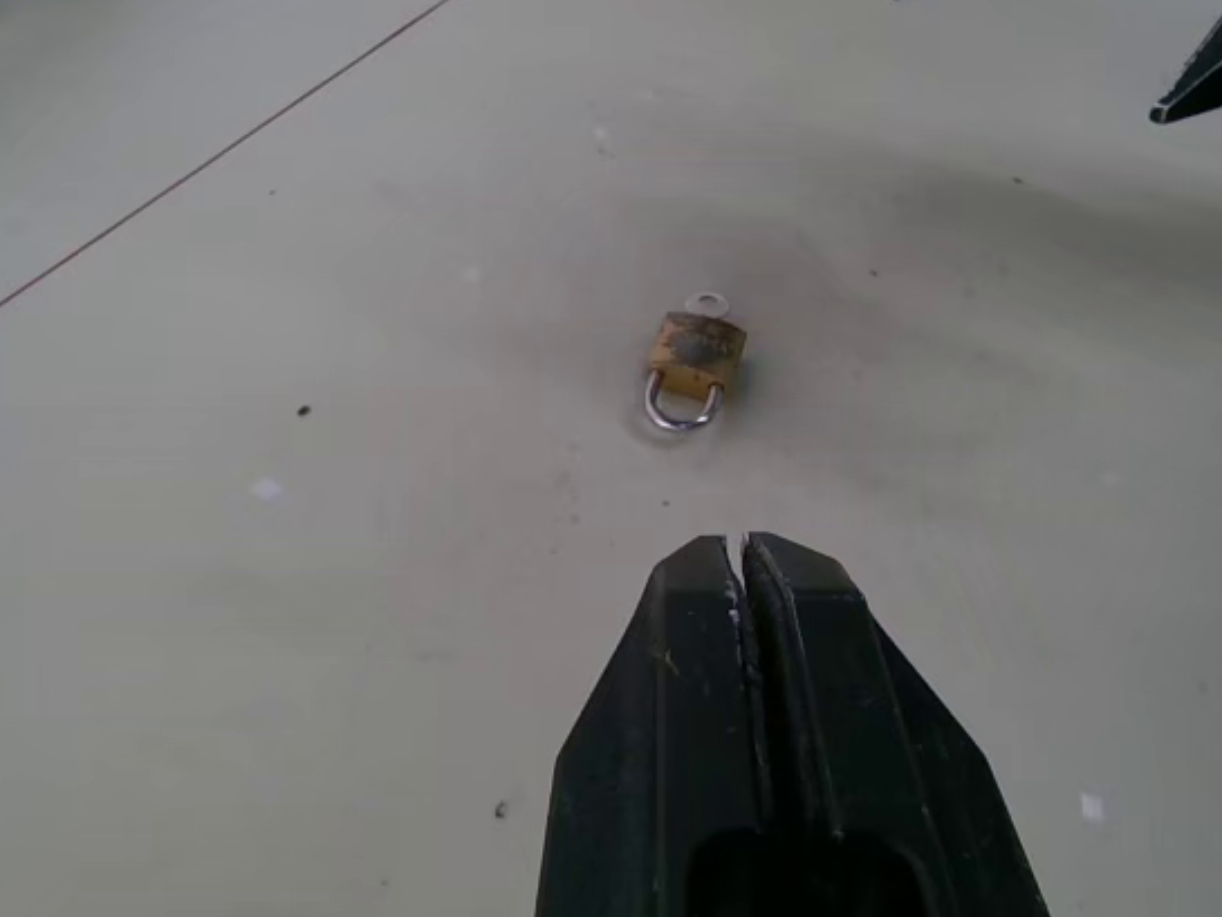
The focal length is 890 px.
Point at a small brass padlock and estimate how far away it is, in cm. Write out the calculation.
Position in the image: (693, 357)
Endpoints: (654, 350), (735, 377)
Apparent span = sqrt((735 - 654)^2 + (377 - 350)^2) = 85 px
Real span: about 2.2 cm
Depth = focal length * real span / apparent span = 890 * 2.2 / 85 = 23.0 cm
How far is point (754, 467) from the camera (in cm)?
22.4
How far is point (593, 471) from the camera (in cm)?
21.8
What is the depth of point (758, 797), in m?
0.062
